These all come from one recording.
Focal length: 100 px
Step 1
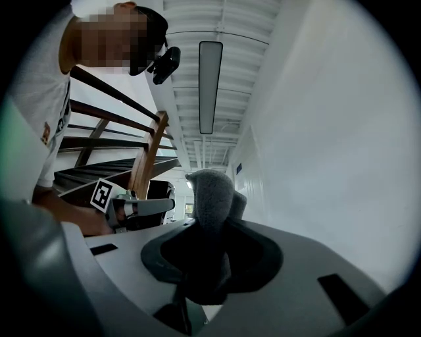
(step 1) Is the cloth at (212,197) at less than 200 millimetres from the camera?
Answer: yes
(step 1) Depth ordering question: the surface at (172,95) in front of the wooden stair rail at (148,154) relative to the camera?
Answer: no
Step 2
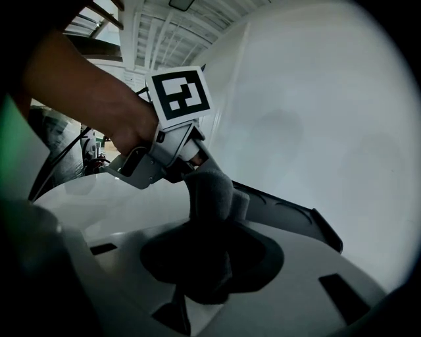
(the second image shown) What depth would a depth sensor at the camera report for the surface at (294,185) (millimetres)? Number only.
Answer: 247
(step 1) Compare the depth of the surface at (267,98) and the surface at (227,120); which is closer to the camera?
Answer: surface at (267,98)
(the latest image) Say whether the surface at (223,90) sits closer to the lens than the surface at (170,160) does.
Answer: no
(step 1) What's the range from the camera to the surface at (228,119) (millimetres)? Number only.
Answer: 1688
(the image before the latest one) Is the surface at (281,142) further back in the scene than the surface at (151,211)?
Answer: yes
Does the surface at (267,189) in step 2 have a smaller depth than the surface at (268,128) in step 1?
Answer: yes
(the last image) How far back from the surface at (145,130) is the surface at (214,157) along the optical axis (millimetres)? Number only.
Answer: 478
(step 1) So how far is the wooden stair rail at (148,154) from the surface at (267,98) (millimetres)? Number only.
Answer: 1388
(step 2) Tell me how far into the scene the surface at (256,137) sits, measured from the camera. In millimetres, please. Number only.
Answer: 366
